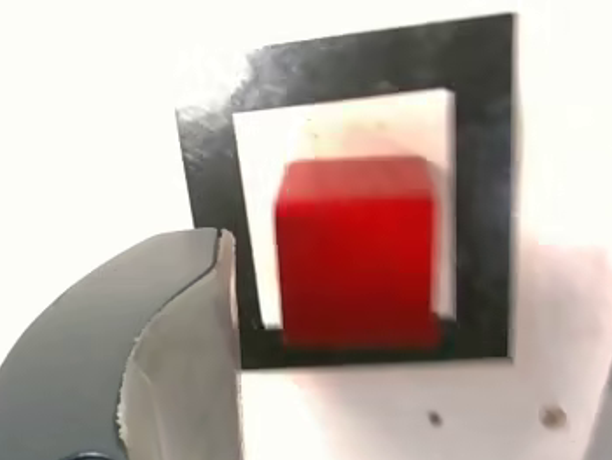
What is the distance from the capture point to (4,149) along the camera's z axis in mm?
213

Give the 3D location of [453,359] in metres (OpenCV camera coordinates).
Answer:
(0.048, 0.043, 0.228)

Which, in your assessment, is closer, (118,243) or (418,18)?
(418,18)

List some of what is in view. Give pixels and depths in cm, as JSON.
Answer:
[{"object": "red cube", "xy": [357, 247], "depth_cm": 17.6}]

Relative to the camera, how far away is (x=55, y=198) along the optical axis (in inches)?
8.58

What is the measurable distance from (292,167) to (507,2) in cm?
7.1

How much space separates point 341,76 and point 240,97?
0.030 m

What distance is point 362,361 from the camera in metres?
0.231

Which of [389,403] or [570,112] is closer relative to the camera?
[570,112]

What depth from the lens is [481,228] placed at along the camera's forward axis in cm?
21.3

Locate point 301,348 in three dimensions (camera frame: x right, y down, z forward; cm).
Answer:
(-0.2, 4.0, 23.1)

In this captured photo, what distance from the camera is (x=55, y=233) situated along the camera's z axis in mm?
222

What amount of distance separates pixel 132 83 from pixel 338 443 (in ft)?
0.464

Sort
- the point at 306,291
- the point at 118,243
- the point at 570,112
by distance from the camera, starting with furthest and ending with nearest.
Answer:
the point at 118,243 → the point at 570,112 → the point at 306,291

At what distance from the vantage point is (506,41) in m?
0.196

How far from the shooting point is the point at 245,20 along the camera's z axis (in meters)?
0.198

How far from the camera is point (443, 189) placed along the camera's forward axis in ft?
0.689

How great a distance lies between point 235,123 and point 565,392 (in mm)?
138
